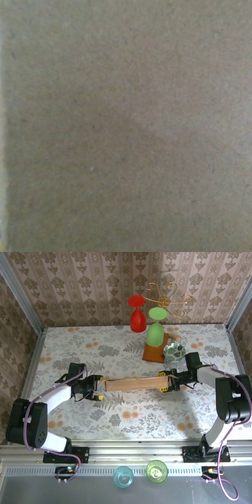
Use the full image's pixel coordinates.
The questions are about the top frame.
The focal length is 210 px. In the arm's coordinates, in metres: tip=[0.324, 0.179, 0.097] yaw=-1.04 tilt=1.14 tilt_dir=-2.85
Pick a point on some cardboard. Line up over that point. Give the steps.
Cardboard: pixel (132, 121)
Going straight down, the gripper lands at: (239, 21)
Error right in the image ≈ -0.020 m
Error up in the image ≈ 0.041 m (measured in the arm's xy plane; from this camera angle, the point appears below the landing spot)
Image right, in the arm's axes = (cos(yaw), sin(yaw)) = (cos(-1.04), sin(-1.04)) = (0.506, -0.862)
Image up, in the arm's axes = (-sin(yaw), cos(yaw)) = (0.862, 0.506)
Move = error right × image right + error up × image up = -0.020 × (0.506, -0.862) + 0.041 × (0.862, 0.506) = (0.025, 0.038) m
Target = tip + move = (0.324, 0.179) + (0.025, 0.038) = (0.349, 0.217) m
Length of the move = √(0.025² + 0.038²) = 0.045 m
Already lined up (within 0.02 m)? 0.045 ≥ 0.02, so no
